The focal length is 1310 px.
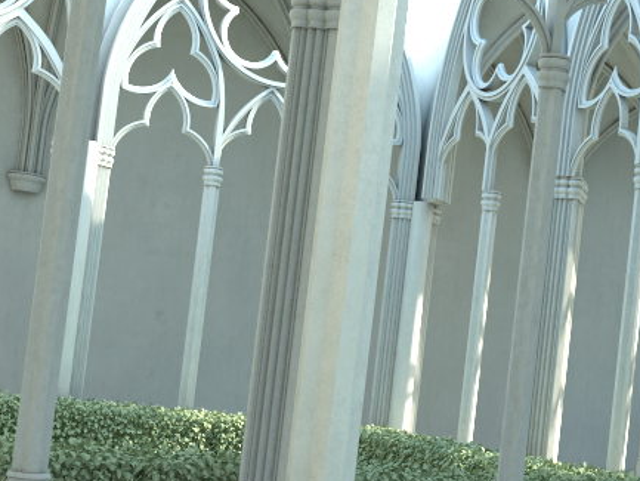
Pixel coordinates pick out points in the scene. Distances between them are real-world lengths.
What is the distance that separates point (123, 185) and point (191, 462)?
1250 centimetres

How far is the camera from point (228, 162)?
71.8ft

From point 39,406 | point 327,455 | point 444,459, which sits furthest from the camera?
point 444,459

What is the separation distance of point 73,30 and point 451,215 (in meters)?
15.5

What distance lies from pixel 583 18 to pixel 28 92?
943 cm

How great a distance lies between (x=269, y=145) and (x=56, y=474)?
1401 cm

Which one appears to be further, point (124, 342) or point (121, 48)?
point (124, 342)

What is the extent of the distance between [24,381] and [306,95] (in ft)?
8.35

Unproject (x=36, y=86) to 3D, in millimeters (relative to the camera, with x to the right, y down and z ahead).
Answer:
(-4233, -2296, 20665)

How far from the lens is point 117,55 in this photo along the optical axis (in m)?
16.9

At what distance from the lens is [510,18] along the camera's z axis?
707 inches

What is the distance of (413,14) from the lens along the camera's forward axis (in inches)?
772

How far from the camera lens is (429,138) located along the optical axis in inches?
703

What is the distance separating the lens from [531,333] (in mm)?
9299

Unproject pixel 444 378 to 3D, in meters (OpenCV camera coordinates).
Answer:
(2.20, 2.44, 23.13)

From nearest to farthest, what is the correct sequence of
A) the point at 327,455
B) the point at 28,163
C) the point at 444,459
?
the point at 327,455 → the point at 444,459 → the point at 28,163

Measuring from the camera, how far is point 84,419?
1551 centimetres

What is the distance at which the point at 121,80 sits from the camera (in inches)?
671

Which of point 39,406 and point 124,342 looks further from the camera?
point 124,342

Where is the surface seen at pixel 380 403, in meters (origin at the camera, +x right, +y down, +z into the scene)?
(0.83, 2.24, 18.05)

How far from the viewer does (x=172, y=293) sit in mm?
21433

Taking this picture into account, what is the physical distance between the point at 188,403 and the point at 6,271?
484cm
